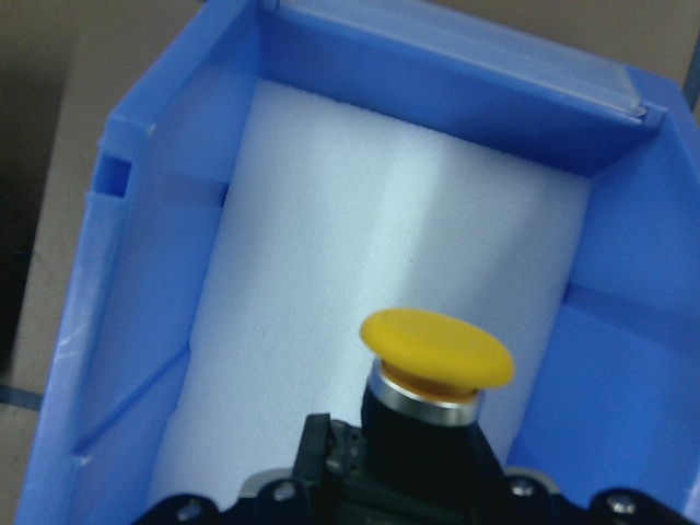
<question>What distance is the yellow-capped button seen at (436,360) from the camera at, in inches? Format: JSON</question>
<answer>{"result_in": 5.1}</answer>
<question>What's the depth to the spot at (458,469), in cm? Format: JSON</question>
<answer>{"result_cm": 12.6}</answer>
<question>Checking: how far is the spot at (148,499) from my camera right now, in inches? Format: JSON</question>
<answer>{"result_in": 10.1}</answer>
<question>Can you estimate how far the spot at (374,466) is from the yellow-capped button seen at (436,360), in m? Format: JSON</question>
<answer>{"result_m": 0.031}</answer>
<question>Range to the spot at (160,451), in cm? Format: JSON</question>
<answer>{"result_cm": 25.6}</answer>
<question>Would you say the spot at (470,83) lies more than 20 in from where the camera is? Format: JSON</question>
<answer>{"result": false}</answer>
